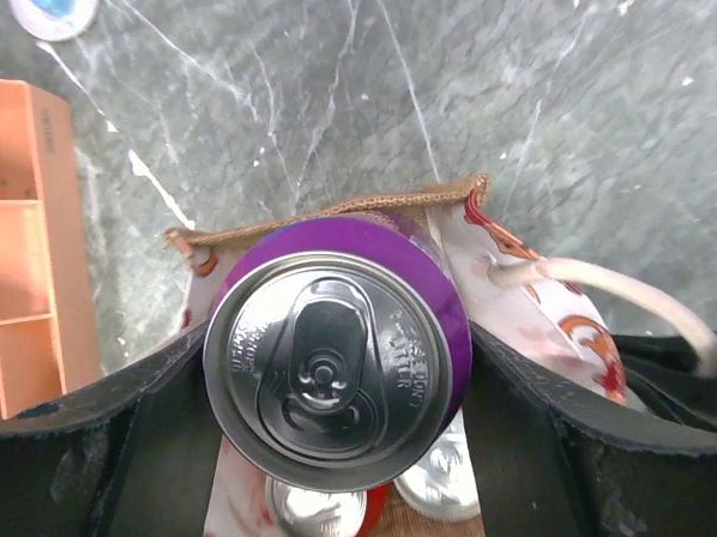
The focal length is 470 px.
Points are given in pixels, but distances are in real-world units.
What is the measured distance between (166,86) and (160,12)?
55 millimetres

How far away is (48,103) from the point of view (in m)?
0.331

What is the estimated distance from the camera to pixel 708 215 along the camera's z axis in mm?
327

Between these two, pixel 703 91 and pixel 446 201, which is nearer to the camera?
pixel 446 201

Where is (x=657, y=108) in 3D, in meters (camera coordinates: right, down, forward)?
(0.208, -0.111, 0.326)

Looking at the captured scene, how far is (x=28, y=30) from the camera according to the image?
13.78 inches

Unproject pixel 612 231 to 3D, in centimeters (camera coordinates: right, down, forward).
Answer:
(17.9, -2.6, 33.2)

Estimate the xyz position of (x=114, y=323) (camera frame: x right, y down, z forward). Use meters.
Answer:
(-0.190, 0.042, 0.360)

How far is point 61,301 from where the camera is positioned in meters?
0.325

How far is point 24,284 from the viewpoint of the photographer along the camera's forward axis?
0.336 metres

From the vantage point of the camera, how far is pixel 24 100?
0.334 meters

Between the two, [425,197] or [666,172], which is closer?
[425,197]

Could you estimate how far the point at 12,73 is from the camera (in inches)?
13.97

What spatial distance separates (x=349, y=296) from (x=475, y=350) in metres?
0.038

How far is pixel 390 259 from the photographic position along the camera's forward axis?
4.20 inches

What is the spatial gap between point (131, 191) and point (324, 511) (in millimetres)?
268

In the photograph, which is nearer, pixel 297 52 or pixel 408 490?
pixel 408 490

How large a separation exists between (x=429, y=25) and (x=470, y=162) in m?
0.102

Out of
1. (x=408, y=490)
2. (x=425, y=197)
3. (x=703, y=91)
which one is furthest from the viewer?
(x=703, y=91)

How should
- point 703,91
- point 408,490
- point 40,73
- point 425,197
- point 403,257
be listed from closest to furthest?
point 403,257 < point 425,197 < point 408,490 < point 703,91 < point 40,73

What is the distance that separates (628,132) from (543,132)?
0.058 meters

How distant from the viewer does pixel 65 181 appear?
1.120 feet

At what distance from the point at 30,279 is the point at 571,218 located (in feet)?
1.289
